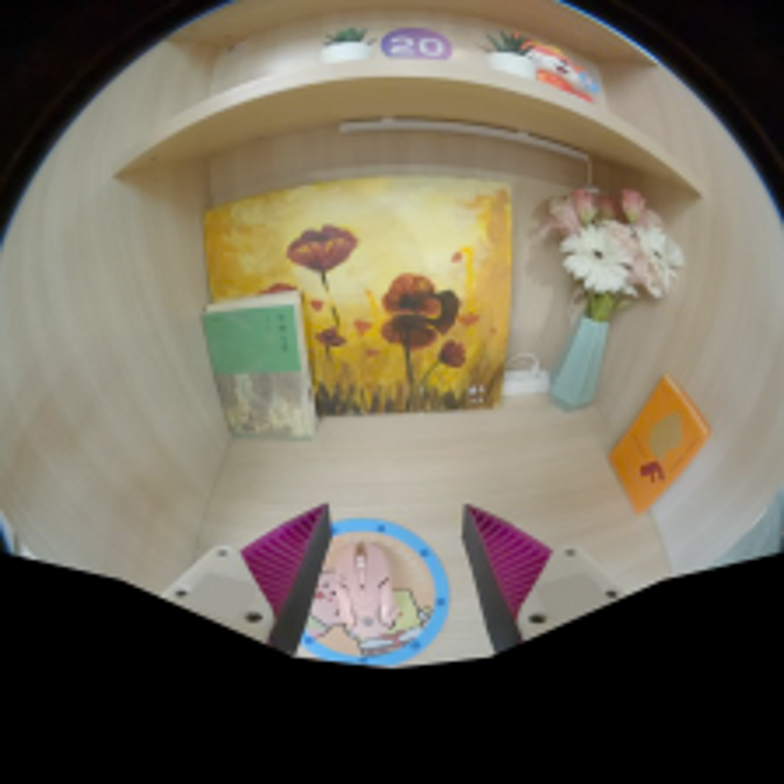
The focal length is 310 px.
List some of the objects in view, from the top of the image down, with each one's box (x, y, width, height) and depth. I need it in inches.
yellow flower painting: [203, 175, 308, 238], 17.3 in
artificial flower bouquet: [542, 189, 140, 133], 12.0 in
green book: [203, 290, 112, 148], 17.3 in
light blue vase: [550, 318, 59, 92], 18.7 in
white power strip: [504, 354, 46, 42], 22.8 in
round blue mouse pad: [301, 518, 147, 147], 12.8 in
pink computer mouse: [336, 542, 63, 95], 12.6 in

